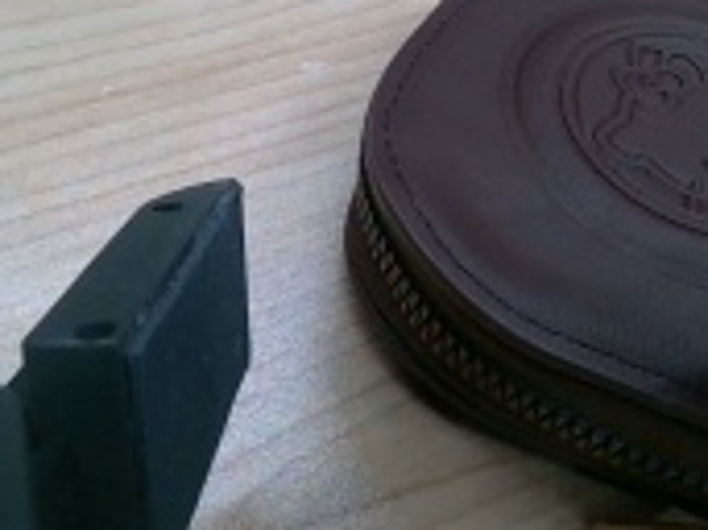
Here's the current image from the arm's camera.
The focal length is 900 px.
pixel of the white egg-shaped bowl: not in view
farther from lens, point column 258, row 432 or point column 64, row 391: point column 258, row 432
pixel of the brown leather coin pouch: column 635, row 171
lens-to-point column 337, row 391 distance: 5 inches
